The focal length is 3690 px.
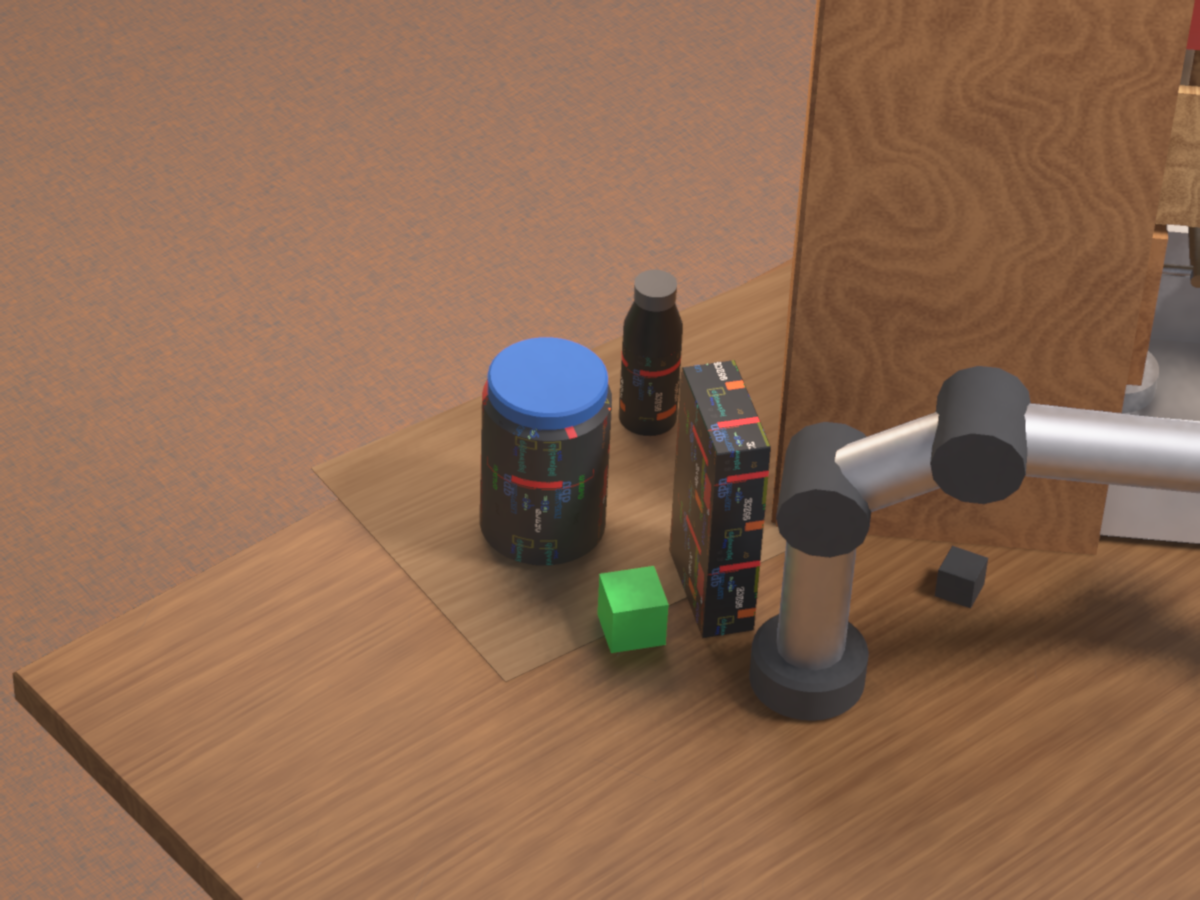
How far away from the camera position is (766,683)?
95.84 inches

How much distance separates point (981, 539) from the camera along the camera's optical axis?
257.0 centimetres

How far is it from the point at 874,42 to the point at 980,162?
4.51 inches

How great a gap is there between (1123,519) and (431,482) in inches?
19.08

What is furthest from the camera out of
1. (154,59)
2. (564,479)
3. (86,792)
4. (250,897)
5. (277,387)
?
(154,59)

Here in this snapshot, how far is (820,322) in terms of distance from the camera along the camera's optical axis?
245.0cm

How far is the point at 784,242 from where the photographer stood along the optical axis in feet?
13.548

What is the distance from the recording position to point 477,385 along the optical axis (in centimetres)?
393.2

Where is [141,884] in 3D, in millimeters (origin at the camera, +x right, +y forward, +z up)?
(-423, 3403, -401)

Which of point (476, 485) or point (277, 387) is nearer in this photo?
point (476, 485)

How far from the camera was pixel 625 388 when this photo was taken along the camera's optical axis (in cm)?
262.5

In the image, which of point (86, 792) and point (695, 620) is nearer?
point (695, 620)

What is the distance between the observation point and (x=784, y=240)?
4132mm

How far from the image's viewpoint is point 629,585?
247.6 cm

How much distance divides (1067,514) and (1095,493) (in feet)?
0.090

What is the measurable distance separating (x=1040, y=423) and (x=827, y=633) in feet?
0.710

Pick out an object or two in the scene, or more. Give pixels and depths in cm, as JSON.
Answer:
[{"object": "block", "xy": [632, 609], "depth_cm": 245.9}, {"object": "cube", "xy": [961, 577], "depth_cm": 251.2}]

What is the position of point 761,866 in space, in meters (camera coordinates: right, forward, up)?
(0.103, 2.348, -0.265)
